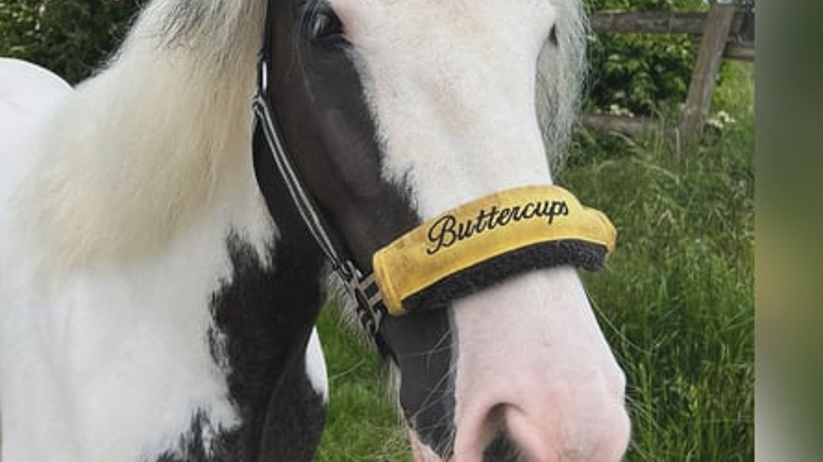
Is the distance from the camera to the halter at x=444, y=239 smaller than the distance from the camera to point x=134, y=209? yep
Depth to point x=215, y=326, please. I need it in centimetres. Close to 90.0 centimetres.
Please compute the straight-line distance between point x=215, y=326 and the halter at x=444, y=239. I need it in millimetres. Close to 329 millimetres.
